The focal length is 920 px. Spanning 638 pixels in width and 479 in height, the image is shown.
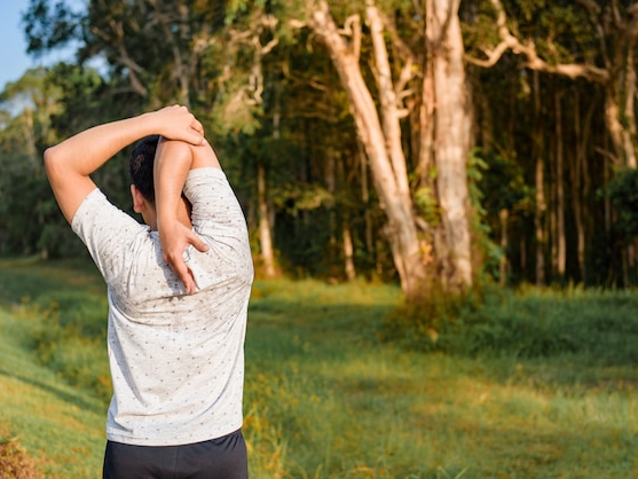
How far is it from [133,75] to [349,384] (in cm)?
2113

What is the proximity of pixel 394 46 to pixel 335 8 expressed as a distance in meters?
2.17

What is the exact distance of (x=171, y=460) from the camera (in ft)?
8.00

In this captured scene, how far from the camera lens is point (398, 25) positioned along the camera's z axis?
1617cm

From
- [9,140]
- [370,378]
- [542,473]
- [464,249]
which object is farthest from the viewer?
[9,140]

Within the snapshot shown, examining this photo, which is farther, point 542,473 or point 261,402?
point 261,402

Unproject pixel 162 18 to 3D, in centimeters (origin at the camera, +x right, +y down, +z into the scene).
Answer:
(-470, -661, 2763)

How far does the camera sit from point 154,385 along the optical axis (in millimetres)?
2485

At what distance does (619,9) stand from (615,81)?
1.48 meters

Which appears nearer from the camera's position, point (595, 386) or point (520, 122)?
point (595, 386)

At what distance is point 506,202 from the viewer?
21.5 m

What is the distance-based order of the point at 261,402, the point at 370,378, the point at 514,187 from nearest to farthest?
the point at 261,402, the point at 370,378, the point at 514,187

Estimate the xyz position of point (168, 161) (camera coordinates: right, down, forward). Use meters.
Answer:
(-0.39, -0.20, 2.37)

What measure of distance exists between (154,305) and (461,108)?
11541 mm

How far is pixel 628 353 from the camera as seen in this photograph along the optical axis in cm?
1159

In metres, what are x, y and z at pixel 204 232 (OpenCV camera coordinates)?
(-0.31, -0.02, 2.46)

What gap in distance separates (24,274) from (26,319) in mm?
26475

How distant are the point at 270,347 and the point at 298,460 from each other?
6.20 m

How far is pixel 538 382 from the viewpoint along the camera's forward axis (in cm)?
1009

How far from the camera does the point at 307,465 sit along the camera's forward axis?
21.9 ft

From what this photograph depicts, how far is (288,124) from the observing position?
2647 centimetres

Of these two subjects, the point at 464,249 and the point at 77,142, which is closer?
the point at 77,142

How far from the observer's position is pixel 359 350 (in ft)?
43.0
